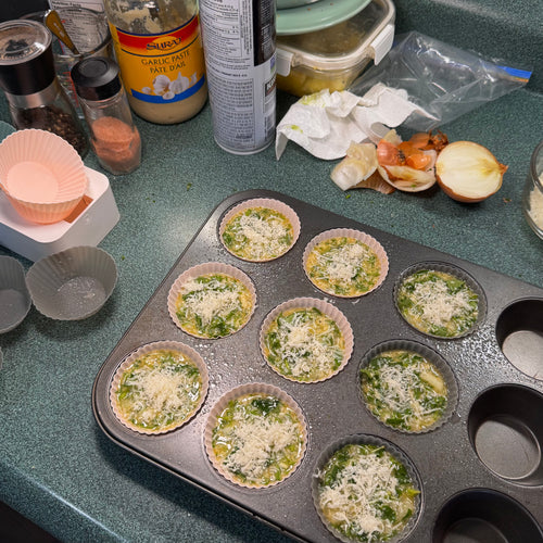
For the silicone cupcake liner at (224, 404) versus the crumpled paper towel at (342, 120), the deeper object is the crumpled paper towel.
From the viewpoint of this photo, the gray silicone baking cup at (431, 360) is 615 millimeters away.
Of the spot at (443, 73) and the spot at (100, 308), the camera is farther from the spot at (443, 73).
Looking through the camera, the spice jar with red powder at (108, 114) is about 677 millimeters away.
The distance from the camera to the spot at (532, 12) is 735 millimeters.
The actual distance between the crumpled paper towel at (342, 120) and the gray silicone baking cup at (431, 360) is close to 237 millimeters.
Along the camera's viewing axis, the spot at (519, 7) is 737 millimeters out.
